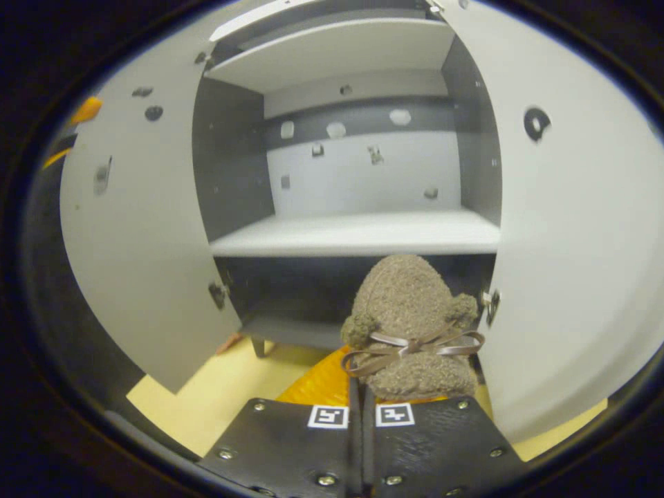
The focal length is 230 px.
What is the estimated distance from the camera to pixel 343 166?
52.3 cm

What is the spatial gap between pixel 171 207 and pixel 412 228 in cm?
40.4

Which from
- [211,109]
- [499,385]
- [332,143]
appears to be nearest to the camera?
[499,385]

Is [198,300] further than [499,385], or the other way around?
[198,300]

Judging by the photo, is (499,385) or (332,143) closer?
(499,385)

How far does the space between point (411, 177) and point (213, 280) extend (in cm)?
50.8

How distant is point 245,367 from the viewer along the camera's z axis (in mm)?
445

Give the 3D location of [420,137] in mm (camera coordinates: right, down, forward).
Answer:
(202, -304, 440)

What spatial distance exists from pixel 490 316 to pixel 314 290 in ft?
1.26

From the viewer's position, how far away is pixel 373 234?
1.111 feet

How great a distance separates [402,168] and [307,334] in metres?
0.47

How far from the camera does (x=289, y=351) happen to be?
1.648 ft

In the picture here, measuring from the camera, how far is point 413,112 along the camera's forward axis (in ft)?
1.36

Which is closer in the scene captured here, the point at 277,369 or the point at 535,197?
the point at 535,197

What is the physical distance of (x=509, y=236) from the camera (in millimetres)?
207

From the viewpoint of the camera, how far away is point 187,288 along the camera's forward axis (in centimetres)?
32.1

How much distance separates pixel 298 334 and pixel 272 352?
17.3 cm

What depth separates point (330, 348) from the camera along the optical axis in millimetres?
359

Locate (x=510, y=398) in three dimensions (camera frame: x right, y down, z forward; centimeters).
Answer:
(20.1, 20.2, 13.7)

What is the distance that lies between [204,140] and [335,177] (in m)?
0.34

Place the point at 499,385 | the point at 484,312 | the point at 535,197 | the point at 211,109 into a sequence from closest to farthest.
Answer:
the point at 535,197 → the point at 499,385 → the point at 484,312 → the point at 211,109

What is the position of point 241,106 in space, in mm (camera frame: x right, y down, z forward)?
(-244, -404, 417)

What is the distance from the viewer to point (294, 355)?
485mm
